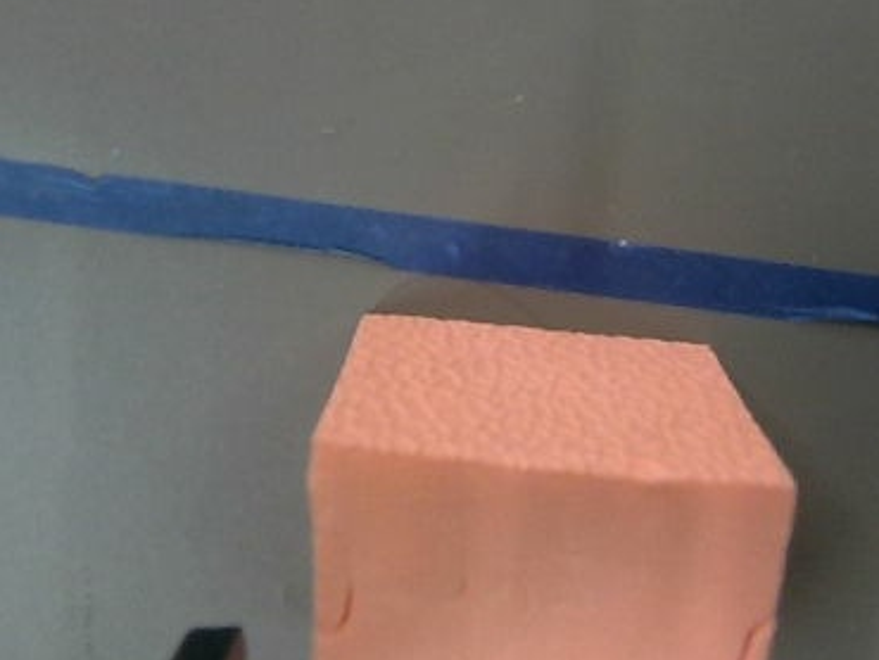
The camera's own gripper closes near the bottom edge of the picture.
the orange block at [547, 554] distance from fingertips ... 1.4 inches.
